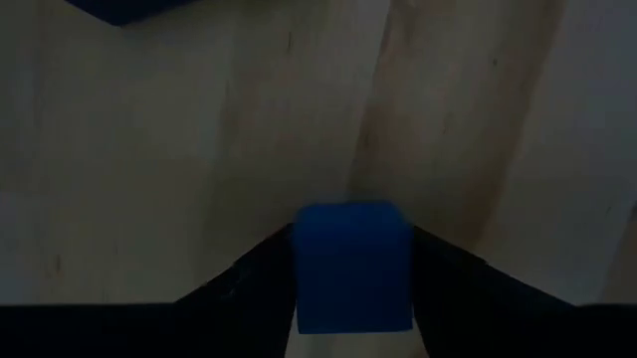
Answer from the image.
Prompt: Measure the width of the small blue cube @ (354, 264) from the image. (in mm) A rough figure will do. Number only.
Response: 32

